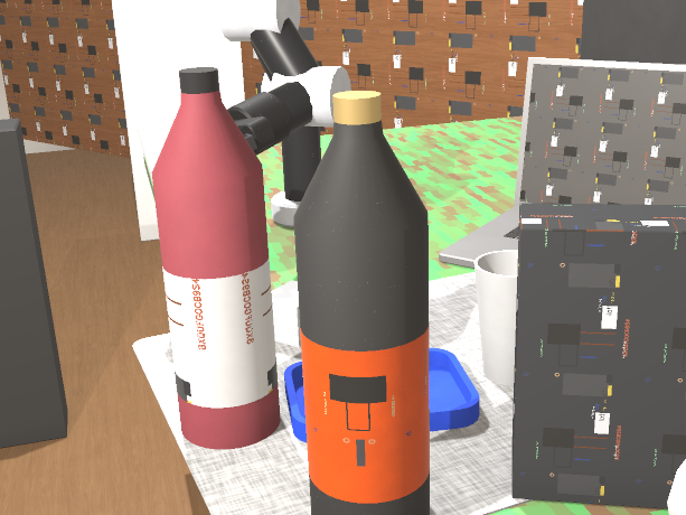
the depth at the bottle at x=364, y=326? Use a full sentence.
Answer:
From the viewpoint of this photo, the bottle at x=364, y=326 is 55.8cm away.
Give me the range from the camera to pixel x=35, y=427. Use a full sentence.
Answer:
The distance from the camera to pixel x=35, y=427 is 209.4cm.
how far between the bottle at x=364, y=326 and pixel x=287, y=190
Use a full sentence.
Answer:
The Euclidean distance from the bottle at x=364, y=326 to pixel x=287, y=190 measures 78.2cm.
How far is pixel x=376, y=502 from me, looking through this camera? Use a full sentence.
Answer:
The distance between the camera and pixel x=376, y=502 comes out to 60.4cm.
